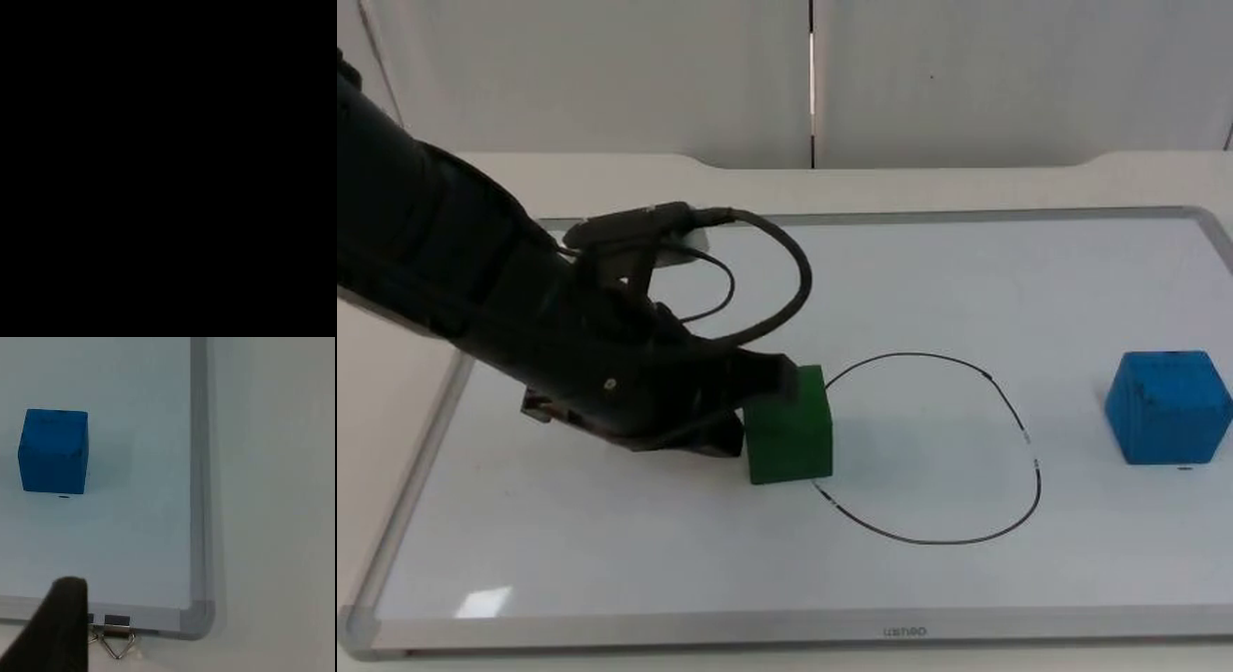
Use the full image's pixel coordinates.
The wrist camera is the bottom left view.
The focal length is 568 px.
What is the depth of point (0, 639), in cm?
39.5
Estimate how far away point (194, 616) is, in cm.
39.8
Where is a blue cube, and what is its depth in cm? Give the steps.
Location: (54, 450)
Edge pixels: (51, 492), (55, 410)
Apparent span = sqrt((55 - 51)**2 + (492 - 410)**2) = 82 px
Physical span ~ 6.7 cm
Distance = focal length * physical span / apparent span = 568 * 6.7 / 82 = 46.4 cm
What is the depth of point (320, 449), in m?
0.50
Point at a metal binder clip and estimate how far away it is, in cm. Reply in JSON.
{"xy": [113, 635], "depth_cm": 39.4}
